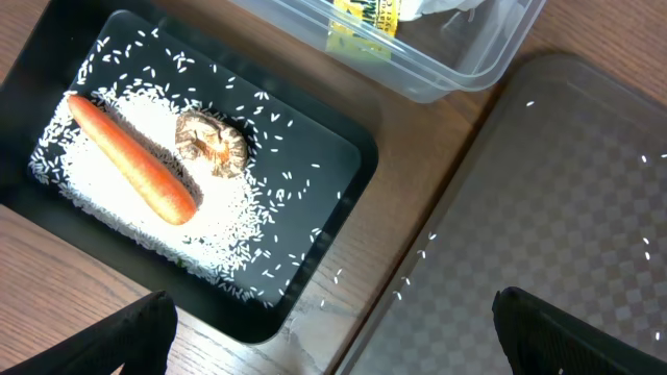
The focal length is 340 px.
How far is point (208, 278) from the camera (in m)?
0.29
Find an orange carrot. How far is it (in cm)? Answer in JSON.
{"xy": [161, 189], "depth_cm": 26.1}
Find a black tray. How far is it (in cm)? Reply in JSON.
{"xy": [73, 21], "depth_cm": 26.8}
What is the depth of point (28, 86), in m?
0.27
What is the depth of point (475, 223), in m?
0.29
